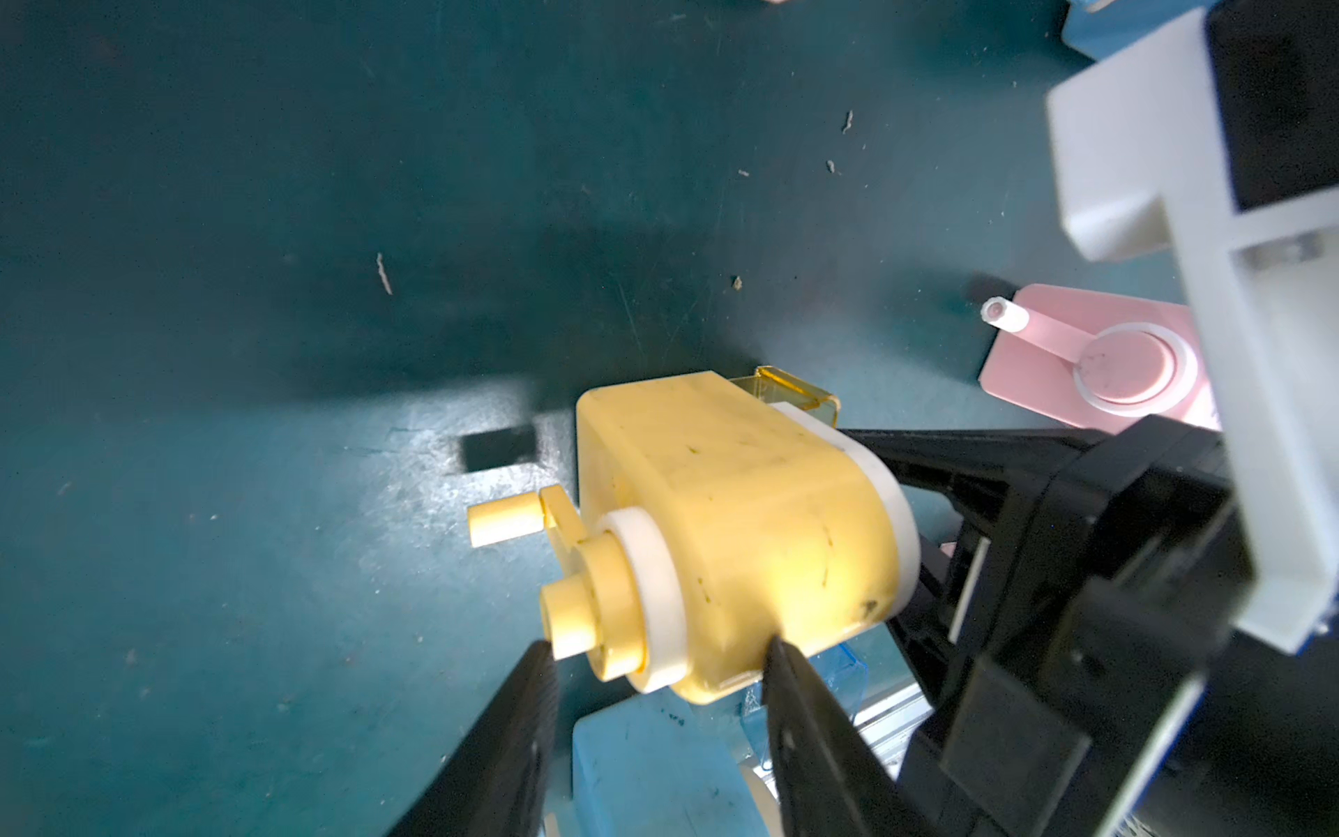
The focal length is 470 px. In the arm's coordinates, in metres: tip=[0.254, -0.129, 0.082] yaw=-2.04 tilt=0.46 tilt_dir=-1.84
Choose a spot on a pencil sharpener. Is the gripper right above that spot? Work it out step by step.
Pencil sharpener: at (738, 507)
Where the gripper would land: (663, 674)
Gap right in the image ≈ 0.018 m
Gap up in the image ≈ 0.031 m
Image right, in the arm's axes = (cos(yaw), sin(yaw)) = (cos(-2.04), sin(-2.04)) = (-0.452, -0.892)
Image up, in the arm's axes = (-sin(yaw), cos(yaw)) = (0.892, -0.452)
Move = gap right · image right + gap up · image up = 0.018 · (-0.452, -0.892) + 0.031 · (0.892, -0.452) = (0.020, -0.030) m
New position = tip + move = (0.254, -0.129) + (0.020, -0.030) = (0.274, -0.159) m
Distance to move = √(0.020² + (-0.030)²) = 0.036 m
Lined up (within 0.02 m)? 0.036 ≥ 0.02, so no
